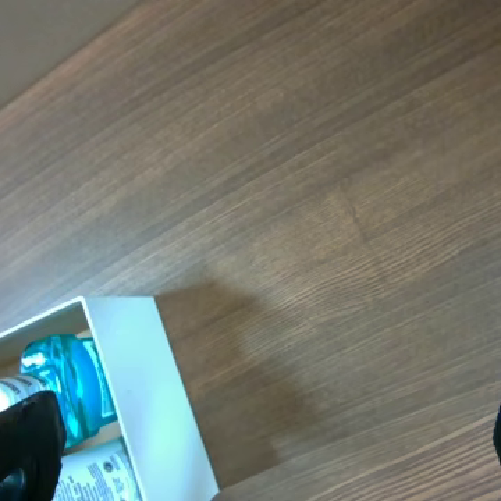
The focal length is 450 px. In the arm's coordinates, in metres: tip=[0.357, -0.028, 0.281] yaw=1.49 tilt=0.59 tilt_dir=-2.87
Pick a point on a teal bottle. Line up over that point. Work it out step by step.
Teal bottle: pixel (74, 383)
Spot straight below the gripper: (370, 334)
Error right in the picture ~ -0.191 m
Error up in the picture ~ -0.031 m
Picture right, in the arm's axes = (cos(yaw), sin(yaw)) = (cos(1.49), sin(1.49)) = (0.081, 0.997)
Picture up, in the arm's axes = (-sin(yaw), cos(yaw)) = (-0.997, 0.081)
Move = error right * picture right + error up * picture up = -0.191 * (0.081, 0.997) + (-0.031) * (-0.997, 0.081) = (0.015, -0.193) m
Target = tip + move = (0.357, -0.028) + (0.015, -0.193) = (0.372, -0.221) m
Length of the move = sqrt(0.015**2 + (-0.193)**2) = 0.194 m
Already lined up (within 0.02 m)? 0.194 >= 0.02, so no
